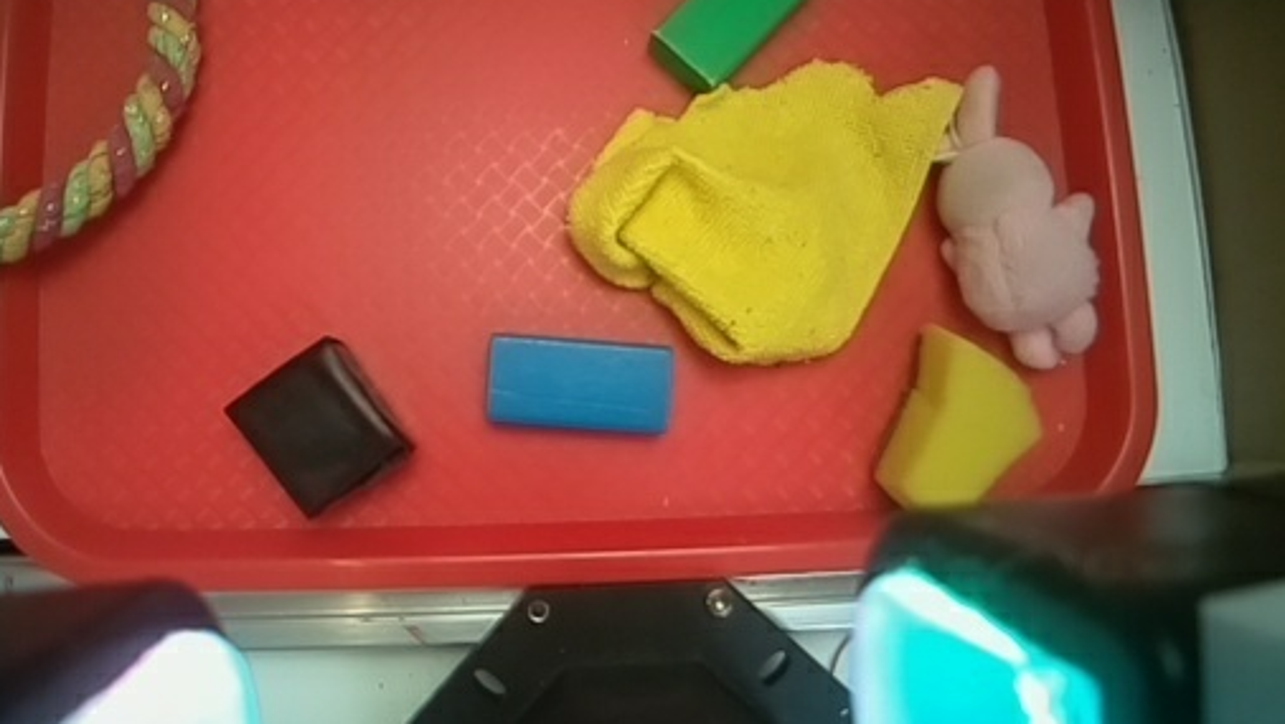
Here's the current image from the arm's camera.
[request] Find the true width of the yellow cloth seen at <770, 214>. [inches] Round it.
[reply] 4 in
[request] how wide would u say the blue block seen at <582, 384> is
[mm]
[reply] 31 mm
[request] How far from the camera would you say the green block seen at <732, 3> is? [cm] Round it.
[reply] 30 cm
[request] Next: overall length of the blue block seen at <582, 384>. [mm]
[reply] 63 mm
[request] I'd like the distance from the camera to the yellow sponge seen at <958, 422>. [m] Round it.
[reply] 0.29 m
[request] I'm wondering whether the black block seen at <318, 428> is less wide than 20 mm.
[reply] No
